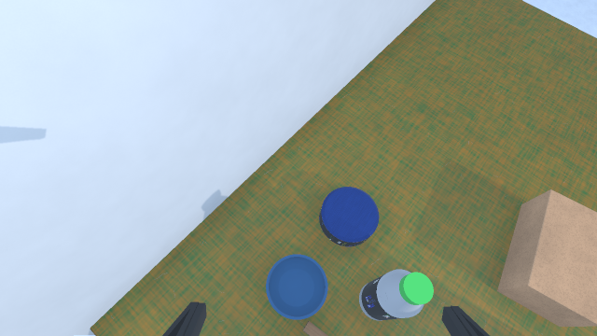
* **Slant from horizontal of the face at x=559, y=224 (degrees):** 0
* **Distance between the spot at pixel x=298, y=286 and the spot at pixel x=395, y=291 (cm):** 15
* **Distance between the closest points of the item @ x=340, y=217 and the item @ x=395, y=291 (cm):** 5
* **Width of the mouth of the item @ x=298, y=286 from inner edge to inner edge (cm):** 8
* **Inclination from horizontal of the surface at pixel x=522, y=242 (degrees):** 90
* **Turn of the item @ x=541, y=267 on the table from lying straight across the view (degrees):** 59
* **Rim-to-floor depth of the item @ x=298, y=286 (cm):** 2
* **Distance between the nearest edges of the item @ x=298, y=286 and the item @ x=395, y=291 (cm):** 5
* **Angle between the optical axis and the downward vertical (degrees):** 27
